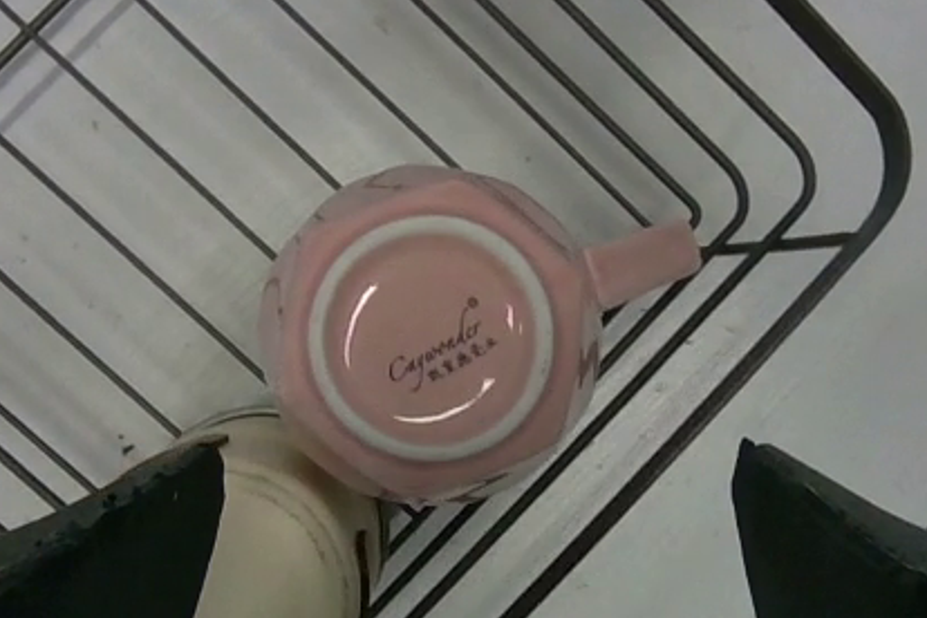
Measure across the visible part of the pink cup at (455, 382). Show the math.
Actual size ≈ 6.6 cm
Opposite edges: (427, 503), (502, 183)
Size in the image = √((502 − 427)² + (503 − 183)²) = 329 px
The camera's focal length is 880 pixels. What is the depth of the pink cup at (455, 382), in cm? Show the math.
Depth = focal length × actual size ÷ size in the image = 880 × 6.6 ÷ 329 = 17.7 cm
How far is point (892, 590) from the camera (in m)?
0.09
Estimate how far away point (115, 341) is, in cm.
29.0
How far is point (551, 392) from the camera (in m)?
0.17
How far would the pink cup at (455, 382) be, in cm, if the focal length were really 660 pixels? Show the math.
Depth = focal length × actual size ÷ size in the image = 660 × 6.6 ÷ 329 = 13.2 cm
